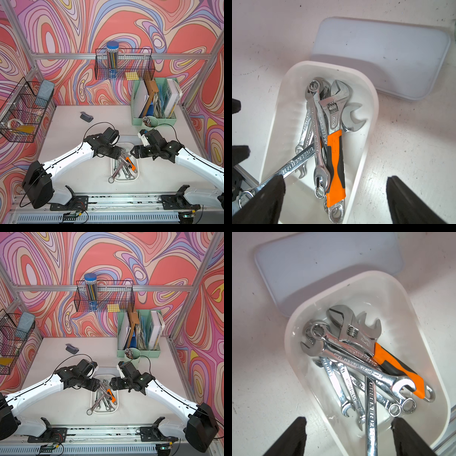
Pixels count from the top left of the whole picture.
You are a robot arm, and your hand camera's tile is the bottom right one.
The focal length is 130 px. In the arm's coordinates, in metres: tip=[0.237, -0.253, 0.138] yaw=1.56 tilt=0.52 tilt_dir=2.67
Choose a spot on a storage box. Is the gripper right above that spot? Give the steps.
Storage box: at (426, 347)
Where the gripper would land: (329, 381)
Offset right in the image ≈ 0.129 m
Offset up in the image ≈ 0.052 m
Image right, in the arm's axes = (cos(yaw), sin(yaw)) = (cos(1.56), sin(1.56)) = (0.011, 1.000)
Image up, in the arm's axes = (-sin(yaw), cos(yaw)) = (-1.000, 0.011)
Move = offset right × image right + offset up × image up = 0.129 × (0.011, 1.000) + 0.052 × (-1.000, 0.011) = (-0.051, 0.130) m
Target = tip + move = (0.237, -0.253) + (-0.051, 0.130) = (0.186, -0.123) m
Distance to move = √((-0.051)² + 0.130²) = 0.140 m
Lined up (within 0.02 m)? 0.140 ≥ 0.02, so no
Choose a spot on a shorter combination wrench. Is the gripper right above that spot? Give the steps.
Shorter combination wrench: at (364, 368)
Where the gripper would land: (329, 381)
Offset right in the image ≈ 0.045 m
Offset up in the image ≈ 0.024 m
Image right, in the arm's axes = (cos(yaw), sin(yaw)) = (cos(1.56), sin(1.56)) = (0.011, 1.000)
Image up, in the arm's axes = (-sin(yaw), cos(yaw)) = (-1.000, 0.011)
Move = offset right × image right + offset up × image up = 0.045 × (0.011, 1.000) + 0.024 × (-1.000, 0.011) = (-0.024, 0.045) m
Target = tip + move = (0.237, -0.253) + (-0.024, 0.045) = (0.213, -0.208) m
Distance to move = √((-0.024)² + 0.045²) = 0.051 m
Lined up (within 0.02 m)? 0.051 ≥ 0.02, so no
